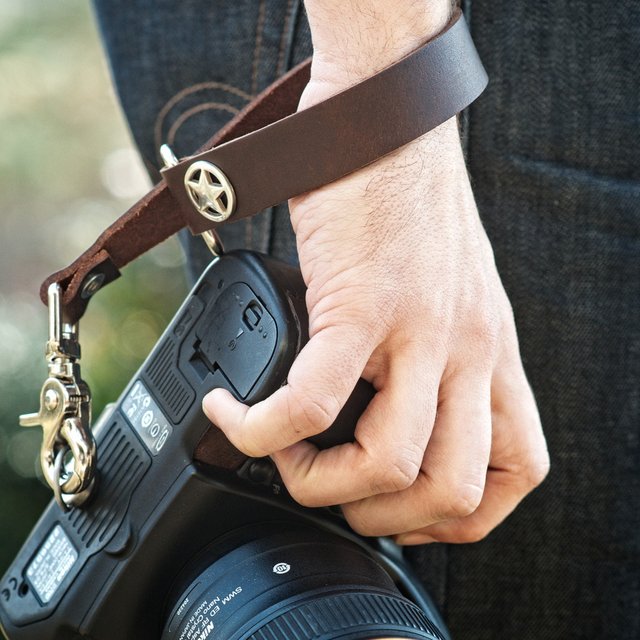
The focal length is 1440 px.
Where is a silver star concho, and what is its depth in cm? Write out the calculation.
Pixel: (210, 191)
Edge pixels: (193, 163), (226, 218)
Size in pixels = √((226 − 193)² + (218 − 163)²) = 64 px
Physical size ≈ 2.2 cm
Distance = focal length × physical size ÷ size in pixels = 1440 × 2.2 ÷ 64 = 49.5 cm
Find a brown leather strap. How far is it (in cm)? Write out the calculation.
Pixel: (293, 149)
Edge pixels: (41, 290), (476, 53)
Size in pixels = √((476 − 41)² + (290 − 53)²) = 495 px
Physical size ≈ 16.9 cm
Distance = focal length × physical size ÷ size in pixels = 1440 × 16.9 ÷ 495 = 49.2 cm
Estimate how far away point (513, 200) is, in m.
0.588
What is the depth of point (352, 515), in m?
0.512
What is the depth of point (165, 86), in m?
0.616
